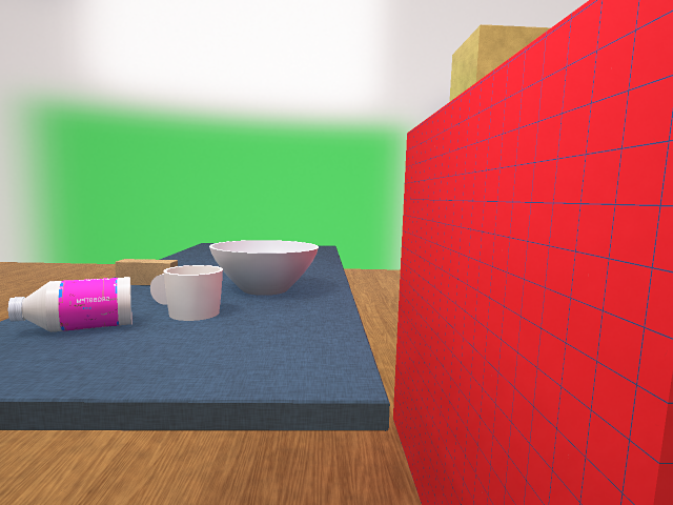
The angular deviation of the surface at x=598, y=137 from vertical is 0°.
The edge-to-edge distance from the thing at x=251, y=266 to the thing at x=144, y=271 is 0.094 m.
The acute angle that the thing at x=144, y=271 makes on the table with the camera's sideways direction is 1°.
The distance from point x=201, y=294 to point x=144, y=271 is 0.284 m.
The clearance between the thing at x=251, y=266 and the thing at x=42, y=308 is 0.159 m.
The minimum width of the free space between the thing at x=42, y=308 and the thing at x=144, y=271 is 0.211 m.
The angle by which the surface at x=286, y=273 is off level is 55°.
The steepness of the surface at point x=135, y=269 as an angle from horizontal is 90°.
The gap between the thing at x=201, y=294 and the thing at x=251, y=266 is 0.047 m.
